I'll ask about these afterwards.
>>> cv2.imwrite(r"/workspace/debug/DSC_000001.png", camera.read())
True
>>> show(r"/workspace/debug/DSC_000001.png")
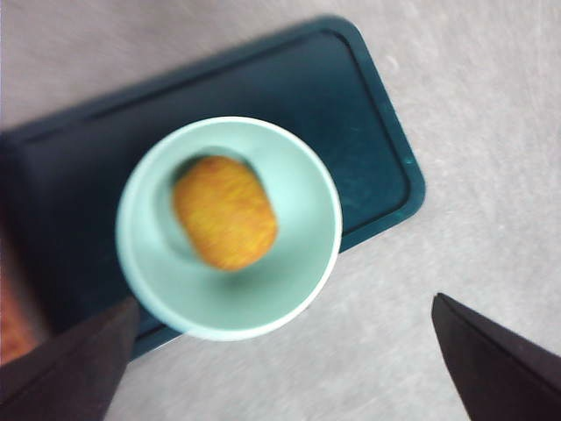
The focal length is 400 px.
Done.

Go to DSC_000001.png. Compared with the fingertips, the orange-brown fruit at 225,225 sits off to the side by 0.036 metres left.
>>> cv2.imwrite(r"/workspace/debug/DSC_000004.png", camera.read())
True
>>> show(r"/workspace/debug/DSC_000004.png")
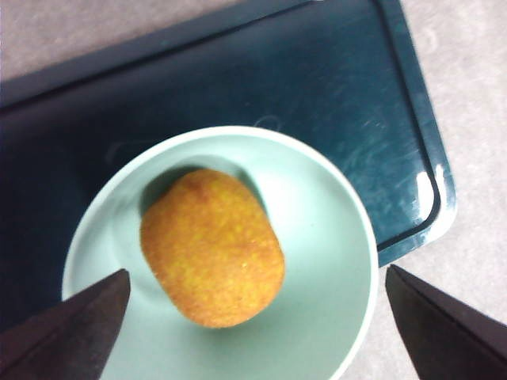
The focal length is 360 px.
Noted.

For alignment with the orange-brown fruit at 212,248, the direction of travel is left.
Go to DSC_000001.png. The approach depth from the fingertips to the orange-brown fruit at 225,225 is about 0.105 metres.
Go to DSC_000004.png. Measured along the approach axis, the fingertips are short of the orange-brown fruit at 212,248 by 0.021 metres.
